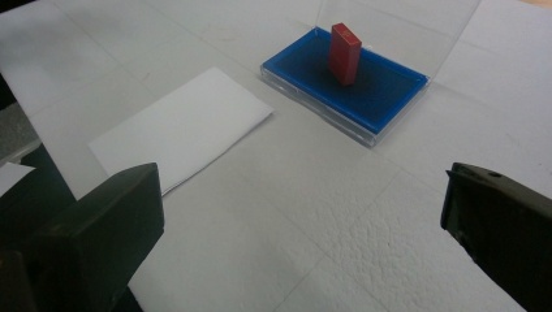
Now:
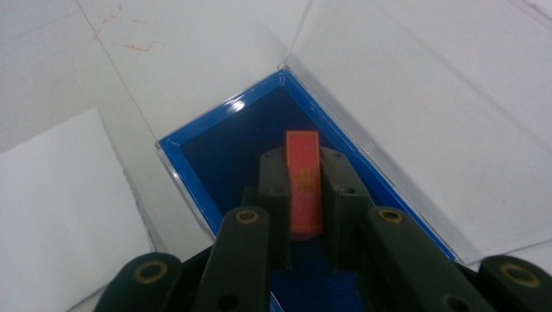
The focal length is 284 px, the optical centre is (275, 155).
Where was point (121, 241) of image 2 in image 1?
[253, 111]
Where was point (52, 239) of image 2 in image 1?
[215, 119]
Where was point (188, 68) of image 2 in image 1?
[259, 43]
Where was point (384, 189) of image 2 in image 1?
[382, 59]
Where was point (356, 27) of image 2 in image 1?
[344, 12]
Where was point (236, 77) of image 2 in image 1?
[287, 42]
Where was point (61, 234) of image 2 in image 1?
[219, 116]
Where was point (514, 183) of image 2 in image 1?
[448, 56]
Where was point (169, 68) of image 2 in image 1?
[249, 44]
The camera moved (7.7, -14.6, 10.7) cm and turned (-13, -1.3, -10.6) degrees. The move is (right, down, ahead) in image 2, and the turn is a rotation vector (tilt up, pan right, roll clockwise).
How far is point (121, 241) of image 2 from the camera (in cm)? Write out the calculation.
Match in image 1: (253, 111)
Lens distortion: small
Without the rotation = (253, 111) rotated by (13, 1.3, 10.6) degrees = (273, 39)
Shift in y = 39 − 241 = -202 px
Pixels from centre = 39 − 155 = -116 px
Depth = (focal length × move down − pixels from centre × move ahead) / shift = (284 × (-14.6) − (-116) × 10.7) / (-202) = (-4146.4 − (-1241.2)) / (-202) = -2905.2 / (-202) = 14.4 cm
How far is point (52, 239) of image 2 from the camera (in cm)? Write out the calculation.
Match in image 1: (215, 119)
Lens distortion: small
Without the rotation = (215, 119) rotated by (13, 1.3, 10.6) degrees = (232, 40)
Shift in y = 40 − 239 = -199 px
Pixels from centre = 40 − 155 = -115 px
Depth = (focal length × move down − pixels from centre × move ahead) / shift = (284 × (-14.6) − (-115) × 10.7) / (-199) = (-4146.4 − (-1230.5)) / (-199) = -2915.9 / (-199) = 14.7 cm
